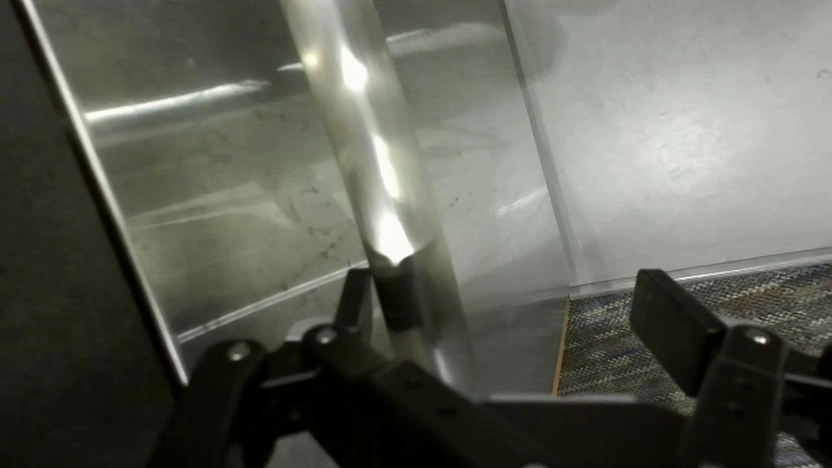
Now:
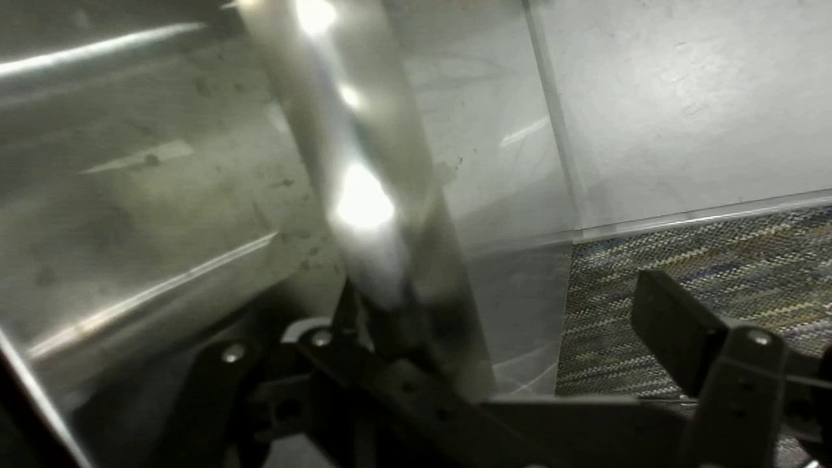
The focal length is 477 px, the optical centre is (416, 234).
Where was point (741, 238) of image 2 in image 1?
[732, 296]
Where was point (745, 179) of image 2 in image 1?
[731, 239]
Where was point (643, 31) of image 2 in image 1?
[628, 103]
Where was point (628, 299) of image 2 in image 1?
[626, 356]
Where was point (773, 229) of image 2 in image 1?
[762, 287]
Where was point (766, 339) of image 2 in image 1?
on the gripper
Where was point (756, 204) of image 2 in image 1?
[744, 263]
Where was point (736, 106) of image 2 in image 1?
[717, 171]
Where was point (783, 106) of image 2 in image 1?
[761, 172]
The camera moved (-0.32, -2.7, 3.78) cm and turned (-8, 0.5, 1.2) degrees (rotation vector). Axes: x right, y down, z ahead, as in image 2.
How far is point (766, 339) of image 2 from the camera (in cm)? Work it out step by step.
Match in image 1: it moves with the camera, so can't triangulate
Depth: about 11.4 cm
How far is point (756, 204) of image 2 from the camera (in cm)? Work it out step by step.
Match in image 1: (744, 263)
Lens distortion: small
Without the rotation = (744, 263) rotated by (8, -0.5, -1.2) degrees = (738, 189)
Shift in x = 738 - 756 = -18 px
Pixels from centre = 738 - 416 = 322 px
Depth = (focal length * move right - pixels from centre * move ahead) / shift = (477 * (-0.32) - 322 * 3.78) / (-18) = (-152.64 - 1217.16) / (-18) = -1369.8 / (-18) = 76.1 cm
